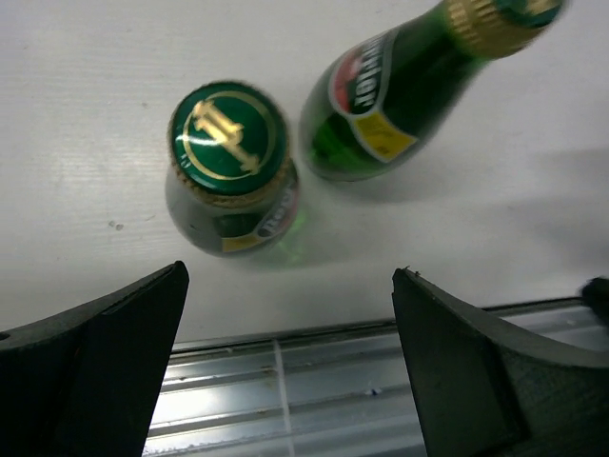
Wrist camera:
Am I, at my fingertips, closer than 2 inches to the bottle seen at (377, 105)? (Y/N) N
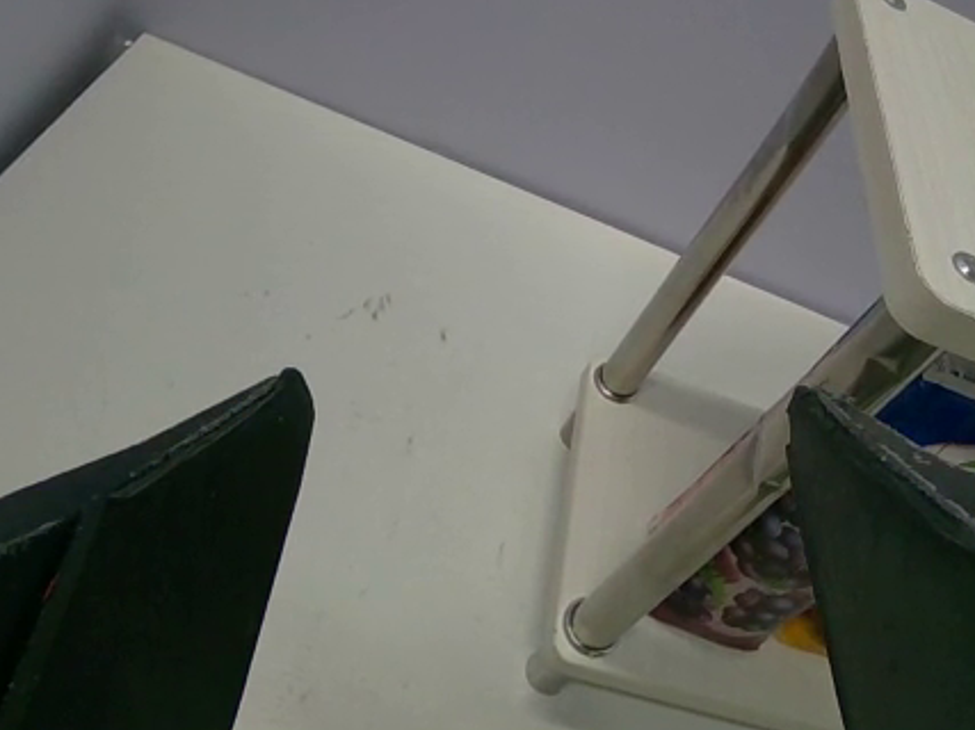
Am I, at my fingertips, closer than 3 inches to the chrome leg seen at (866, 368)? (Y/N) N
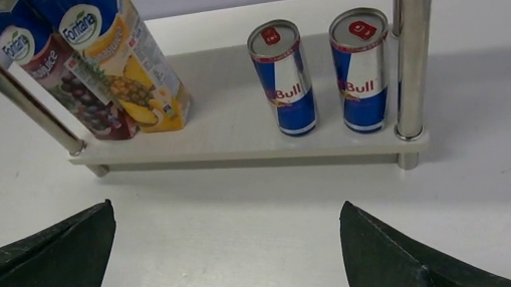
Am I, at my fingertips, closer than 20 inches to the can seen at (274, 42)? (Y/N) Y
